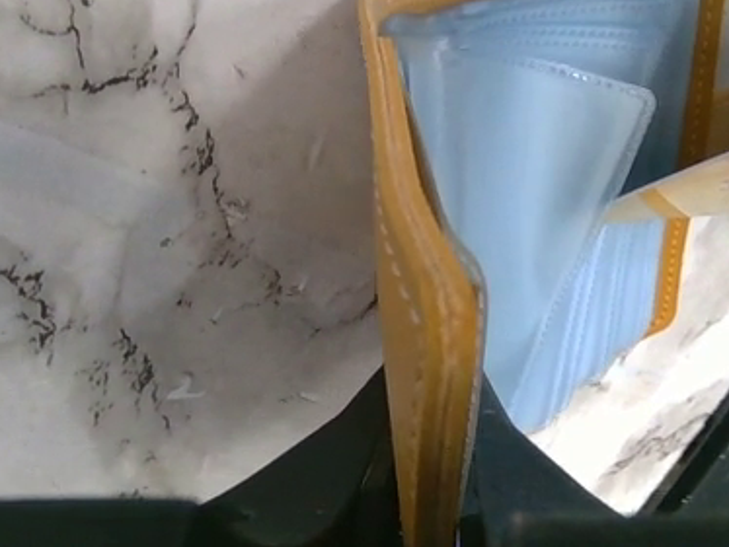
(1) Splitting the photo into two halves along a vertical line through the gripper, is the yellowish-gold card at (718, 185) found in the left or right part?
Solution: right
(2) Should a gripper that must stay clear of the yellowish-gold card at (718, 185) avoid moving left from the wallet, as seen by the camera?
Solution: no
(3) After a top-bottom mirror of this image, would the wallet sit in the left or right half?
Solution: right
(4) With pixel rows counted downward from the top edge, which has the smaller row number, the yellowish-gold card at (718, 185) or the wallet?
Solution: the wallet
